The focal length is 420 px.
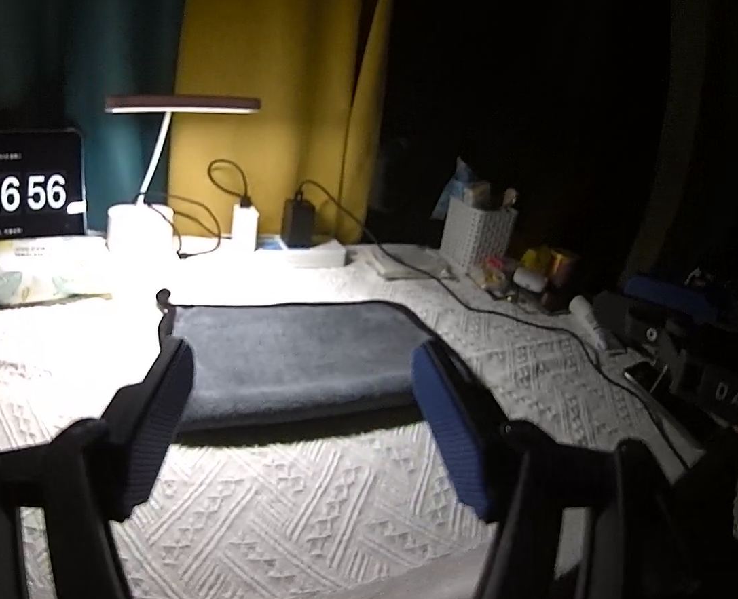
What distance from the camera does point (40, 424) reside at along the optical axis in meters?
0.24

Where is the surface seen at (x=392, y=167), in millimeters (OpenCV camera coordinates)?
(43, -225, 694)

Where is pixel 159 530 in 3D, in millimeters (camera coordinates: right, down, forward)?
(-126, 158, 217)

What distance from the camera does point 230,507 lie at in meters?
0.25

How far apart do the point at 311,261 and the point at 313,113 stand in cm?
22.3

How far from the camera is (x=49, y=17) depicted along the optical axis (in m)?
0.35

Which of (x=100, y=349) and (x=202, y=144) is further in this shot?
(x=202, y=144)

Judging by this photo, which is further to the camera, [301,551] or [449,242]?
[449,242]

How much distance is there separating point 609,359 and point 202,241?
637mm

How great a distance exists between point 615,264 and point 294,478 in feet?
3.90

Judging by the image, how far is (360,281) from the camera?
61.8 cm

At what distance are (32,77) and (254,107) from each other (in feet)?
1.23

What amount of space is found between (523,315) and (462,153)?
1.074 feet

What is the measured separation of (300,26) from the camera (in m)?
0.47

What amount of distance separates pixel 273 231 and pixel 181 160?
18.5 cm

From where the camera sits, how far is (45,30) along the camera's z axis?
0.36m

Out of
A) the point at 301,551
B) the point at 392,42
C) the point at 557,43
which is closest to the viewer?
the point at 301,551

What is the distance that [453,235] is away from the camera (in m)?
0.74

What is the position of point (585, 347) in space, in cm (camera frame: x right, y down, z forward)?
(31.9, 7.9, 55.1)

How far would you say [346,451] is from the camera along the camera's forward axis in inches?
12.94

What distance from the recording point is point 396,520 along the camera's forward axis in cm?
27.7

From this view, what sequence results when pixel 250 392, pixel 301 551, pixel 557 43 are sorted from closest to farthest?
pixel 301 551 → pixel 250 392 → pixel 557 43

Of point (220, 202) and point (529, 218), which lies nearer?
point (220, 202)
